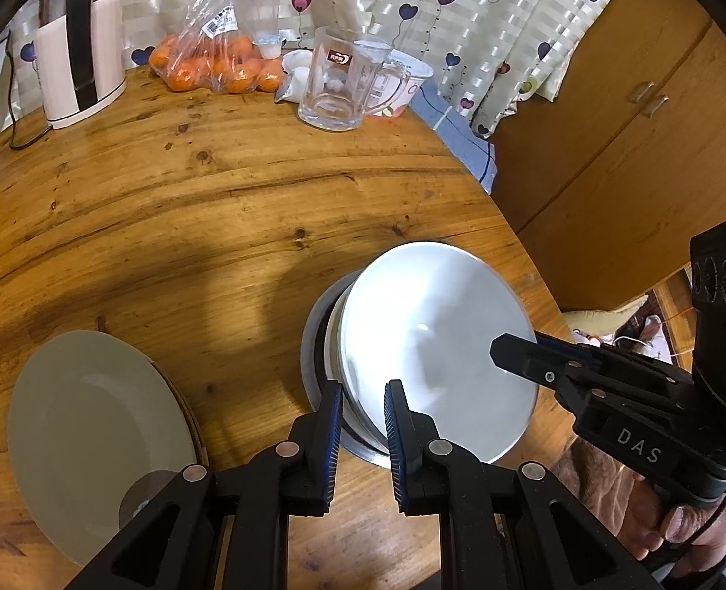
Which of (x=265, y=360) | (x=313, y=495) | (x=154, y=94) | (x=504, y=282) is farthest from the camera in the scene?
(x=154, y=94)

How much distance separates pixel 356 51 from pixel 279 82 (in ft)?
0.482

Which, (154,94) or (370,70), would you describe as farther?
(154,94)

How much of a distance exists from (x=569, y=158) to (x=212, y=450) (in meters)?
1.044

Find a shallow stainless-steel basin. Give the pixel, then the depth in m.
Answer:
[314, 337], 0.165 m

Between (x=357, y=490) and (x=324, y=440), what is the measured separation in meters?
0.121

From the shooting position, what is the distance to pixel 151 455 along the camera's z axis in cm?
11.7

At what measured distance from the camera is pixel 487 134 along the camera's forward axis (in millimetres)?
848

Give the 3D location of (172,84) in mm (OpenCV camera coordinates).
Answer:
(-252, -286, 273)

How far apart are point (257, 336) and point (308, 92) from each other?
0.893 feet

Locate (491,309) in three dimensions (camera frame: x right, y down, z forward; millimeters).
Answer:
(74, 7, 165)

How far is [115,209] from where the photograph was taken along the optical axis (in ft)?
0.642

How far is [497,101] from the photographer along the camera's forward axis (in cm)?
73.0

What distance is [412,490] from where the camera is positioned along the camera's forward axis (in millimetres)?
64

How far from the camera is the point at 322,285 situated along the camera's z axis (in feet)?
0.745

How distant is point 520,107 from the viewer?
0.758 m

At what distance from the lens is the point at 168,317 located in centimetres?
17.9

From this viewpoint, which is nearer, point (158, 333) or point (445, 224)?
point (158, 333)
